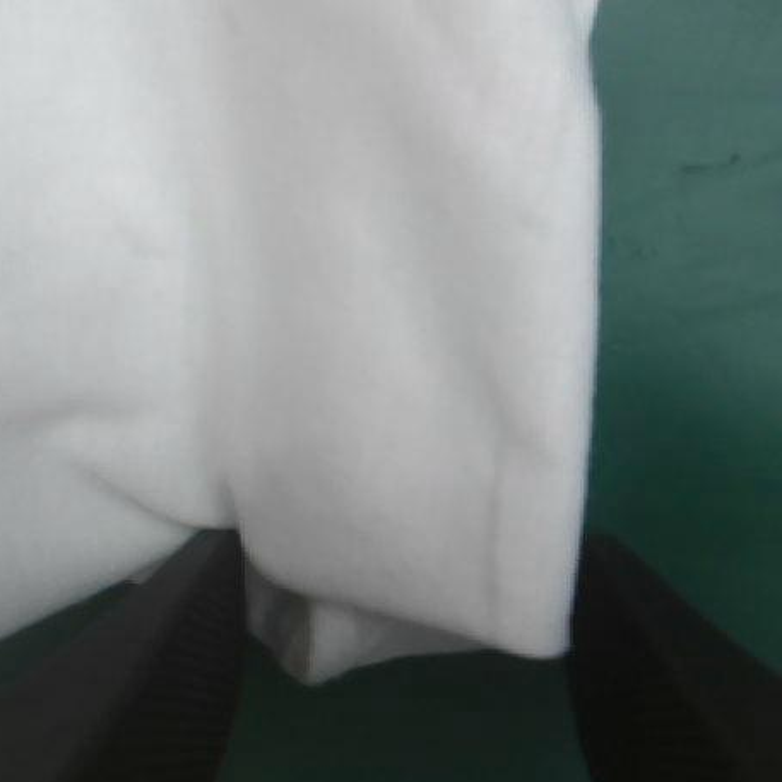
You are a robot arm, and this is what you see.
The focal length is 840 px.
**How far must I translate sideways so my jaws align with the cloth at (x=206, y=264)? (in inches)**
left by 1.0 in

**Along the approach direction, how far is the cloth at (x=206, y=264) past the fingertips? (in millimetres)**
6 mm

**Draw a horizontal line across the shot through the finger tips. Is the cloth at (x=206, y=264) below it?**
no

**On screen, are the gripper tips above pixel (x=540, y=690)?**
yes

